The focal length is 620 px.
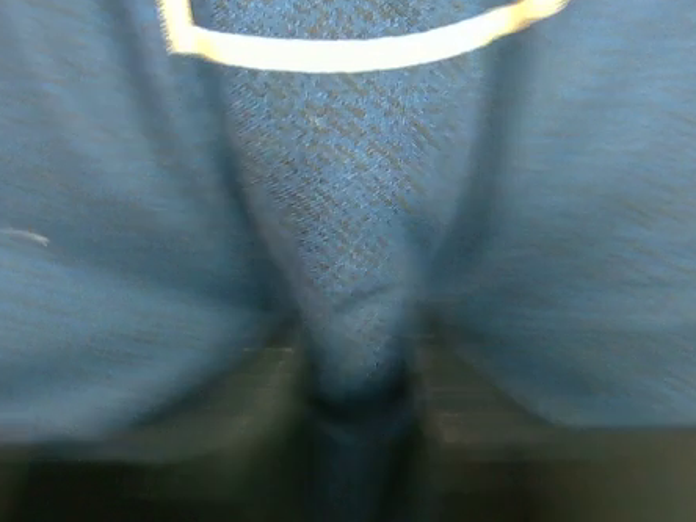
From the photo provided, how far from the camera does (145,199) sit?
13.0 centimetres

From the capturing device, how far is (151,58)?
0.129 metres

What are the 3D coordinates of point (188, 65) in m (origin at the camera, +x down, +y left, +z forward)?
(-0.041, 0.033, 0.129)

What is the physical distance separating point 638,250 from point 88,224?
11.6cm

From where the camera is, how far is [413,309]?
12.6 cm

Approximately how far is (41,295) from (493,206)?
0.316ft

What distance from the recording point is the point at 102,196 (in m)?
0.130

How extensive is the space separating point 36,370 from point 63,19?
0.237 feet

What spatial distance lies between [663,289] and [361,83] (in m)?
0.077

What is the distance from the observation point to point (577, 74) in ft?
0.426

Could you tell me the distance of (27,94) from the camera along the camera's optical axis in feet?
0.421

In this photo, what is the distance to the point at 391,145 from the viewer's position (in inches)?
4.99

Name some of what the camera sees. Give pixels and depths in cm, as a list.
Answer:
- blue fabric (347, 171): 12.5 cm

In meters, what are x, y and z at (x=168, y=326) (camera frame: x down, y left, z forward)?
(0.014, 0.037, 0.132)

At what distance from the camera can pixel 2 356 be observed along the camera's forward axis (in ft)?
0.429
